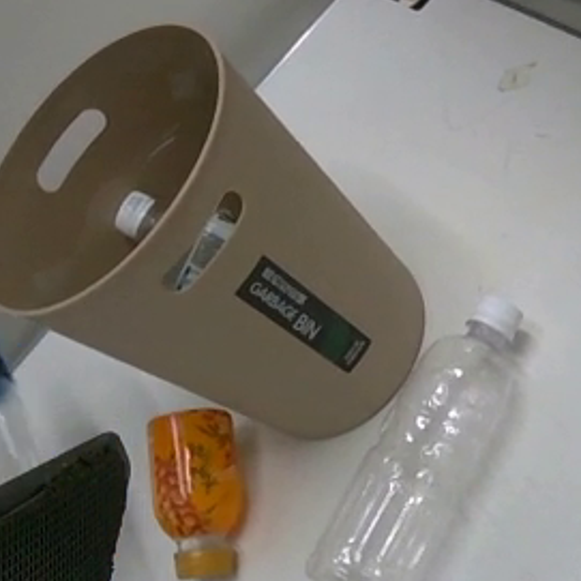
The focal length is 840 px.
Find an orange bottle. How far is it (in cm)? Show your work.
Location: (196, 477)
Edges: (193, 410), (204, 576)
Size in the image = sqrt((204 - 193)^2 + (576 - 410)^2) = 166 px
Real size: about 12.0 cm
Distance from the camera = focal length * real size / size in the image = 840 * 12.0 / 166 = 60.7 cm
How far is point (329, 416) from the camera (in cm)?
58.6
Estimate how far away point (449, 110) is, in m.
0.693
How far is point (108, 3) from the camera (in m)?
0.787
